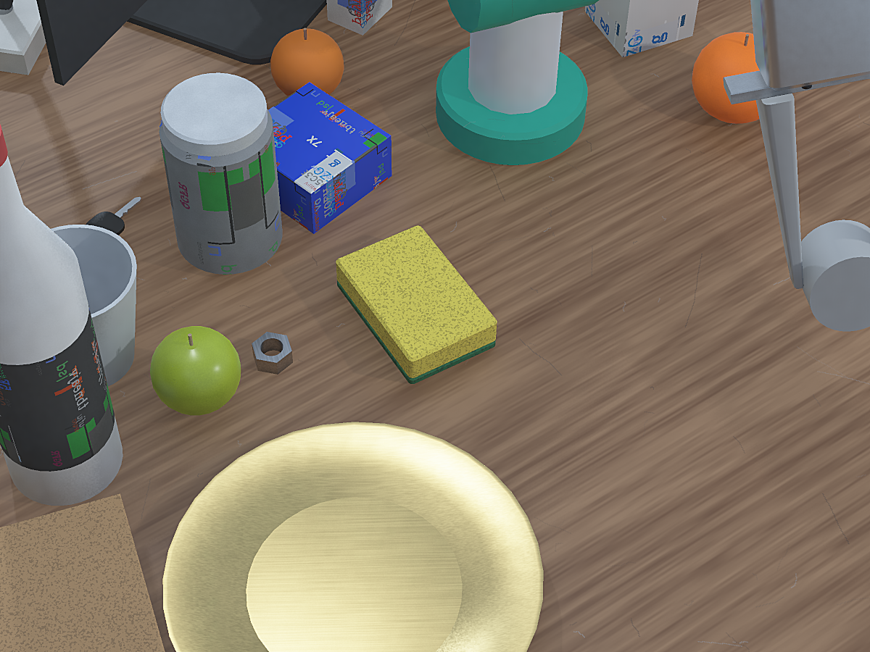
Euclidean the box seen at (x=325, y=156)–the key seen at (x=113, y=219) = 17.0 cm
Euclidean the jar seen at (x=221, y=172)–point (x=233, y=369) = 13.8 cm
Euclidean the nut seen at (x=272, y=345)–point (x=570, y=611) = 29.2 cm
